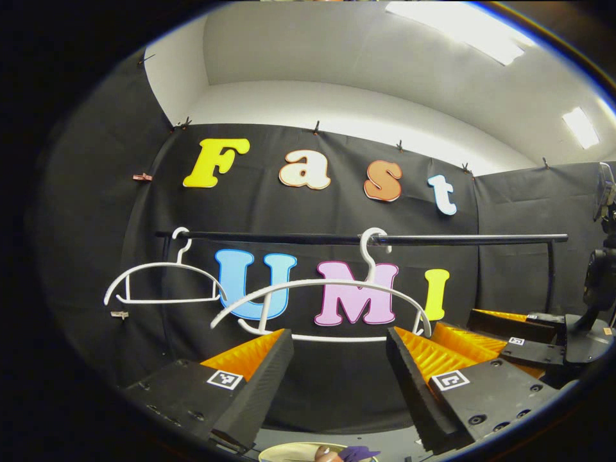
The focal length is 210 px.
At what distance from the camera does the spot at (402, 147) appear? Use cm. About 111 cm from the camera.
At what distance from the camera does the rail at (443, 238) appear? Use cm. About 25 cm from the camera.
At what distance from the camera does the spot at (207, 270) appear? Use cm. About 71 cm from the camera.
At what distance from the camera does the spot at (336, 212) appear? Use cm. About 89 cm from the camera.
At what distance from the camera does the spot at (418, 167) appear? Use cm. About 99 cm from the camera.
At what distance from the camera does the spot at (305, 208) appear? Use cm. About 88 cm from the camera.
